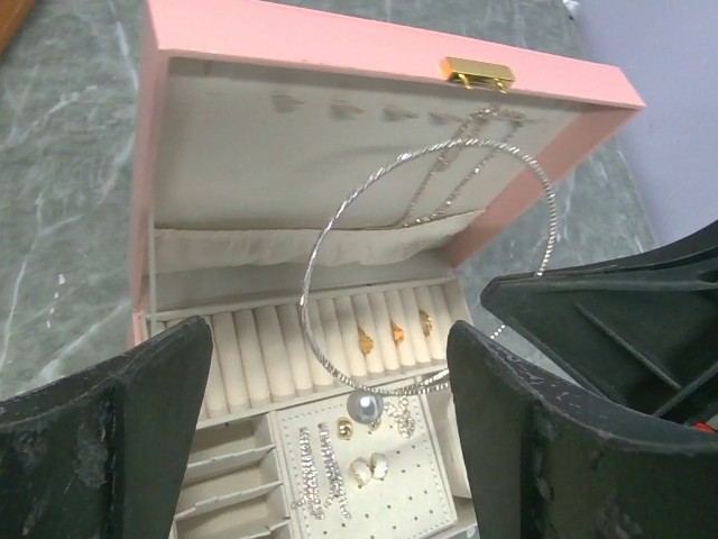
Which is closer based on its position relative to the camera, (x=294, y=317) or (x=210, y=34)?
(x=210, y=34)

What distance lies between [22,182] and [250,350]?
0.648ft

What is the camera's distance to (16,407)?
79mm

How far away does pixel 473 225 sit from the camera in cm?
34.4

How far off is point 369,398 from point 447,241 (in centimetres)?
12.9

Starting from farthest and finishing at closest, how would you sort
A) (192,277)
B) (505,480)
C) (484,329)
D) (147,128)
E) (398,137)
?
(484,329), (192,277), (398,137), (147,128), (505,480)

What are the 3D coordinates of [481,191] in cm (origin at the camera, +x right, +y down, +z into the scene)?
(7.8, -4.9, 30.9)

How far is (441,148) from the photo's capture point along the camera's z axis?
9.84 inches

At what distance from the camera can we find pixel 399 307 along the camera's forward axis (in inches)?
13.87

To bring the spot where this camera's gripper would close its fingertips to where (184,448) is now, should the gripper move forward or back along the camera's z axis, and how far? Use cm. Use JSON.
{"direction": "back", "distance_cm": 2.5}

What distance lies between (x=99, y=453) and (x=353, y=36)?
0.469 ft

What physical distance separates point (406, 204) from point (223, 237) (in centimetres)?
11.1

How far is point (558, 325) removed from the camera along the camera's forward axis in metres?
0.20

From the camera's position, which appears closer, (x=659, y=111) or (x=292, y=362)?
(x=292, y=362)

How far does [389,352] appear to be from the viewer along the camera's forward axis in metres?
0.34

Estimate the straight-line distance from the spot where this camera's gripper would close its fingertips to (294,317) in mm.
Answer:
165

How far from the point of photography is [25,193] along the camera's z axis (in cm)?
31.9

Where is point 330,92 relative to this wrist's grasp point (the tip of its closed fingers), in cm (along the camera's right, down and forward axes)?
(-0.2, -8.7, 3.9)

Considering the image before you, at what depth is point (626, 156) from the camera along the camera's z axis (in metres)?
0.70

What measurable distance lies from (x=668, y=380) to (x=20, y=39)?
45.3 centimetres

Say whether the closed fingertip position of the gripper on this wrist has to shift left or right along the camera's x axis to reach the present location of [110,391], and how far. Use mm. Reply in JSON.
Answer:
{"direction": "left", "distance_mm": 36}

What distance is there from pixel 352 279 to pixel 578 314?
0.16 m

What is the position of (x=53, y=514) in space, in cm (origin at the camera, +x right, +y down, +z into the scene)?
(-4.5, 3.6, 6.9)

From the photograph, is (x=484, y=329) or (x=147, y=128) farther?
(x=484, y=329)

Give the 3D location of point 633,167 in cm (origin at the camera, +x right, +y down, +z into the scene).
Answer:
(40.2, -14.9, 71.6)

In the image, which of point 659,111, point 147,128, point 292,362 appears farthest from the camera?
point 659,111

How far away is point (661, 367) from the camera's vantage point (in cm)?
18.8
